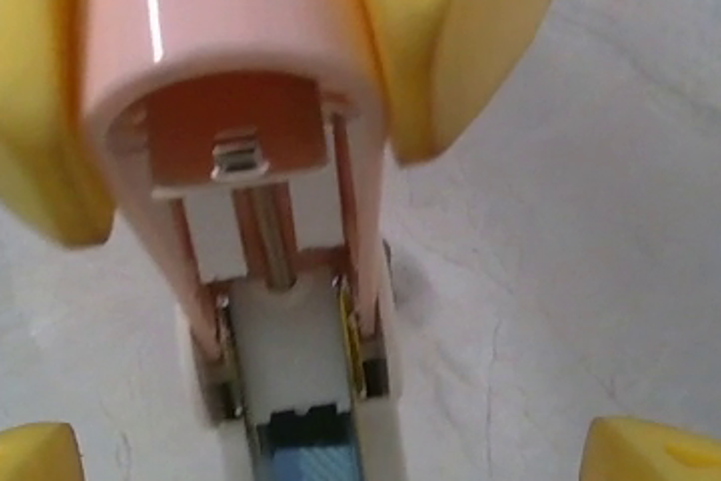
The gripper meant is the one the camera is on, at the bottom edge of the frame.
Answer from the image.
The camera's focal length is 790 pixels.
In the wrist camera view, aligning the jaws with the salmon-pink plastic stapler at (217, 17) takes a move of 8 millimetres to the left and 59 millimetres up.
